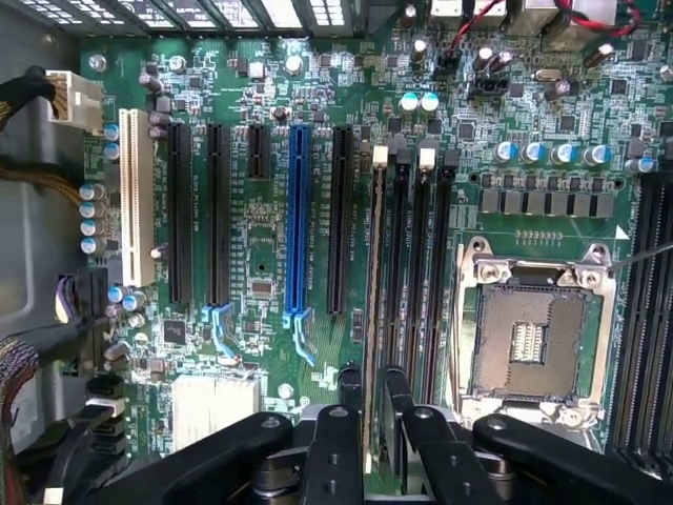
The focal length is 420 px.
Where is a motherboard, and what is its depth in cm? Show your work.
Pixel: (403, 197)
Edges: (91, 253), (637, 230)
Apparent size = √((637 − 91)² + (253 − 230)²) = 546 px
Actual size ≈ 27.5 cm
Distance from the camera = focal length × actual size / apparent size = 420 × 27.5 / 546 = 21.2 cm
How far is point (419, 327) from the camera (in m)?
0.207
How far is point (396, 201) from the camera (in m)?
0.199
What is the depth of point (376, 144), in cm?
20.0
